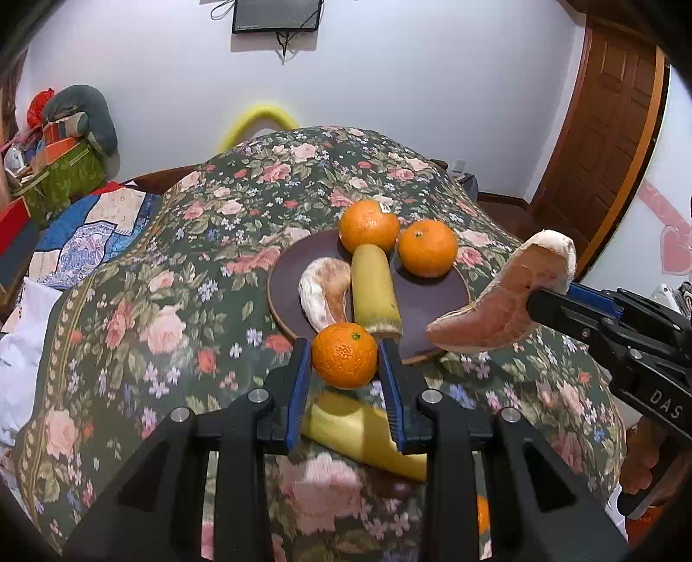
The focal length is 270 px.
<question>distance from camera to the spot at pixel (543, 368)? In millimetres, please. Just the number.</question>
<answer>203</answer>
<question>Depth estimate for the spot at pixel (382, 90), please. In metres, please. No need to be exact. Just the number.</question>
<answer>1.15</answer>
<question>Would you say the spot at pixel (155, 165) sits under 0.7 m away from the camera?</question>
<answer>no</answer>
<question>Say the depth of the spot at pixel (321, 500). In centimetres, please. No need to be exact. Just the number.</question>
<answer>12</answer>
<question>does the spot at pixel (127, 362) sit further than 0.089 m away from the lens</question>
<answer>yes</answer>
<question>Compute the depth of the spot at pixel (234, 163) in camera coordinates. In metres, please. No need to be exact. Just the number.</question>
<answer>0.49</answer>
